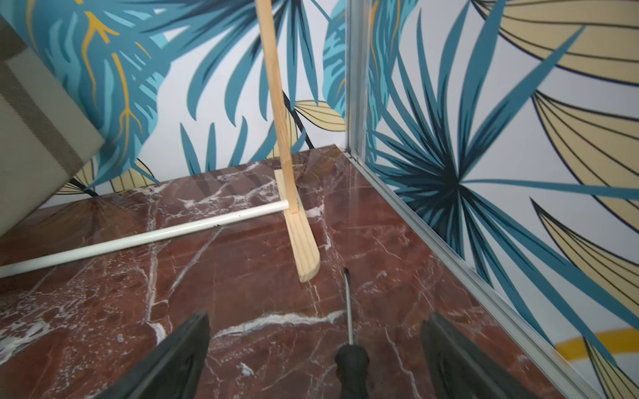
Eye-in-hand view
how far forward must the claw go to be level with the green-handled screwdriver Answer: Roughly 4.1 cm.
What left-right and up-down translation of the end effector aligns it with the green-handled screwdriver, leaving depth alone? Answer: Jog 2.8 cm to the right and 9.5 cm down.
